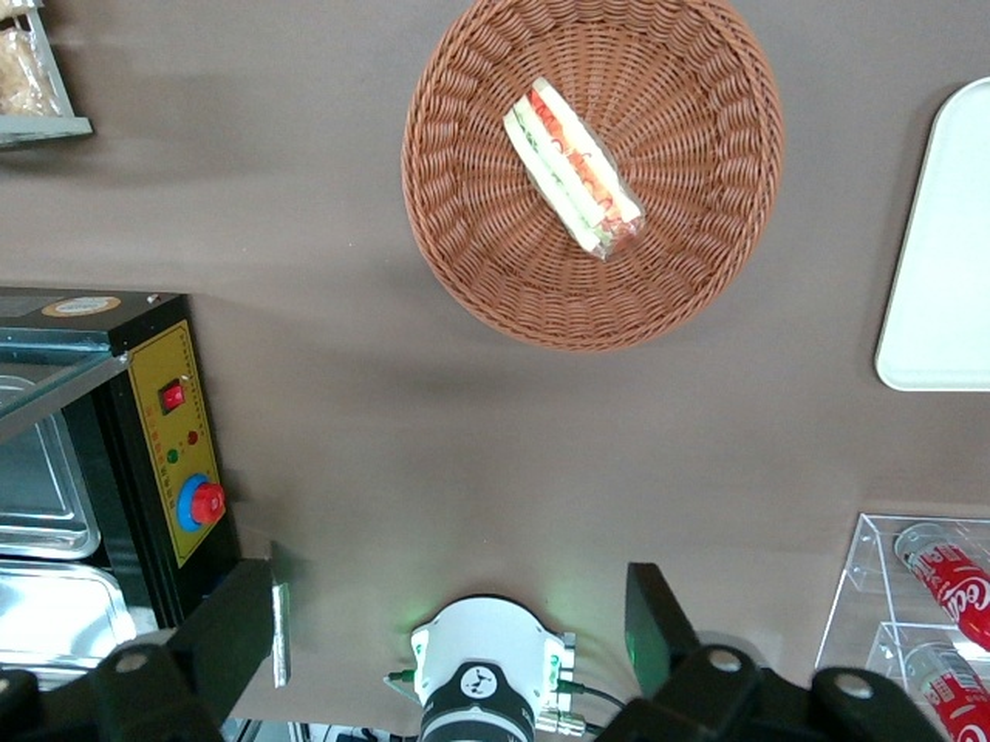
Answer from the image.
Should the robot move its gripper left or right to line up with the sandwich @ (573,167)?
right
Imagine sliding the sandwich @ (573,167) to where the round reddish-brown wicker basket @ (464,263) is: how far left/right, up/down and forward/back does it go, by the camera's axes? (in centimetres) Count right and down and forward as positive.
[-8.2, 5.0, 9.6]
